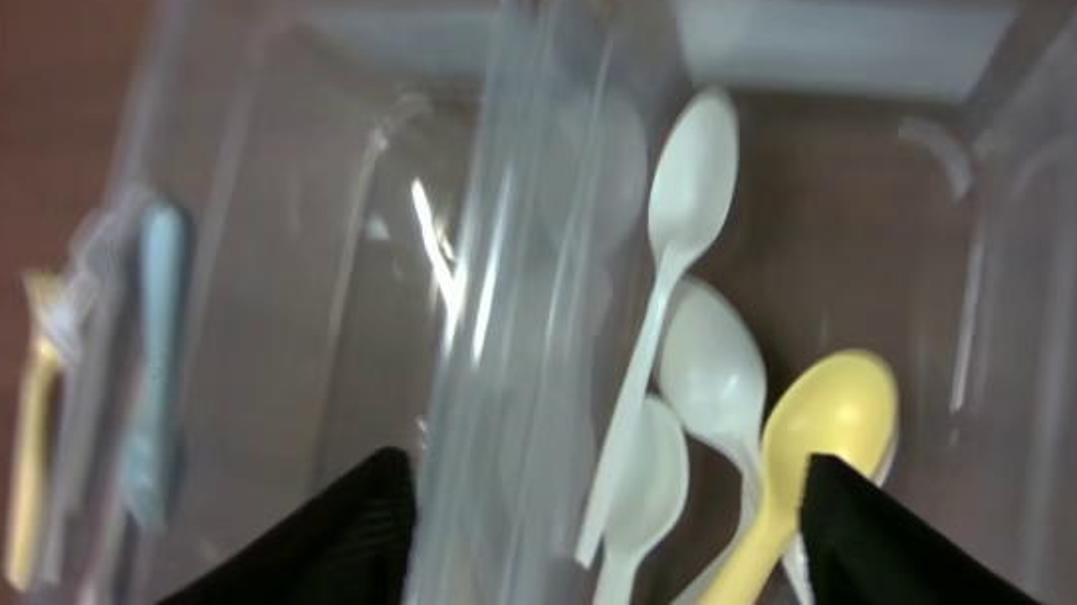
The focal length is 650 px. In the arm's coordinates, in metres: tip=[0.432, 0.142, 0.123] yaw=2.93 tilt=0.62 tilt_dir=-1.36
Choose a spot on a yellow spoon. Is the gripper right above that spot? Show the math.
Yellow spoon: at (836, 415)
Going straight down, the gripper lands at: (716, 396)
Offset right in the image ≈ 0.038 m
Offset up in the image ≈ -0.003 m
Image right, in the arm's axes = (cos(yaw), sin(yaw)) = (cos(2.93), sin(2.93)) = (-0.978, 0.210)
Image up, in the arm's axes = (-sin(yaw), cos(yaw)) = (-0.210, -0.978)
Move = offset right × image right + offset up × image up = 0.038 × (-0.978, 0.210) + (-0.003) × (-0.210, -0.978) = (-0.037, 0.011) m
New position = tip + move = (0.432, 0.142) + (-0.037, 0.011) = (0.395, 0.153) m
Distance to move = √((-0.037)² + 0.011²) = 0.039 m
Lined up (within 0.02 m)? 0.039 ≥ 0.02, so no
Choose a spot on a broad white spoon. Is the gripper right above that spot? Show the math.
Broad white spoon: at (649, 496)
Going straight down, the gripper lands at: (716, 396)
Offset right in the image ≈ -0.024 m
Offset up in the image ≈ -0.036 m
Image right, in the arm's axes = (cos(yaw), sin(yaw)) = (cos(2.93), sin(2.93)) = (-0.978, 0.210)
Image up, in the arm's axes = (-sin(yaw), cos(yaw)) = (-0.210, -0.978)
Move = offset right × image right + offset up × image up = -0.024 × (-0.978, 0.210) + (-0.036) × (-0.210, -0.978) = (0.031, 0.030) m
New position = tip + move = (0.432, 0.142) + (0.031, 0.030) = (0.463, 0.172) m
Distance to move = √(0.031² + 0.030²) = 0.043 m
Lined up (within 0.02 m)? 0.043 ≥ 0.02, so no
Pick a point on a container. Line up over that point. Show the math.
Container: at (399, 135)
Going straight down, the gripper lands at: (716, 396)
Offset right in the image ≈ -0.140 m
Offset up in the image ≈ 0.107 m
Image right, in the arm's axes = (cos(yaw), sin(yaw)) = (cos(2.93), sin(2.93)) = (-0.978, 0.210)
Image up, in the arm's axes = (-sin(yaw), cos(yaw)) = (-0.210, -0.978)
Move = offset right × image right + offset up × image up = -0.140 × (-0.978, 0.210) + 0.107 × (-0.210, -0.978) = (0.114, -0.134) m
New position = tip + move = (0.432, 0.142) + (0.114, -0.134) = (0.546, 0.008) m
Distance to move = √(0.114² + (-0.134)²) = 0.176 m
Lined up already (within 0.02 m)? 0.176 ≥ 0.02, so no
